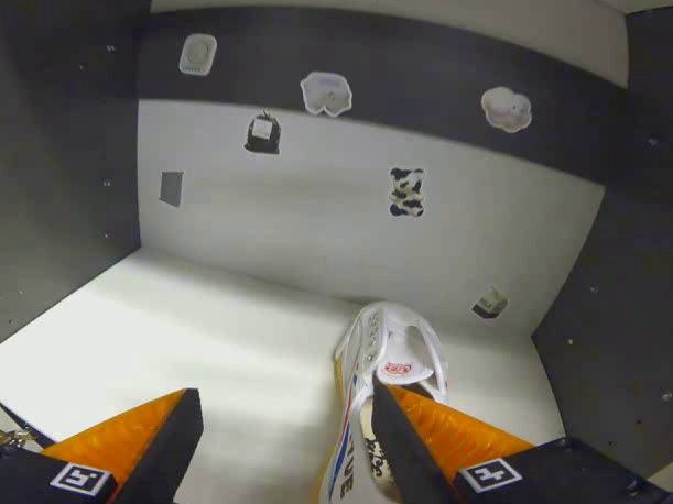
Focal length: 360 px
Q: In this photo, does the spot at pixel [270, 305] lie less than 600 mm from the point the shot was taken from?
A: yes
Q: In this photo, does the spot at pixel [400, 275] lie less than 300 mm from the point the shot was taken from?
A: no
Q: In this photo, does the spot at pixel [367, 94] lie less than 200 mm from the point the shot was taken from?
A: no
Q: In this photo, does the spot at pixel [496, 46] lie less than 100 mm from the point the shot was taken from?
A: no
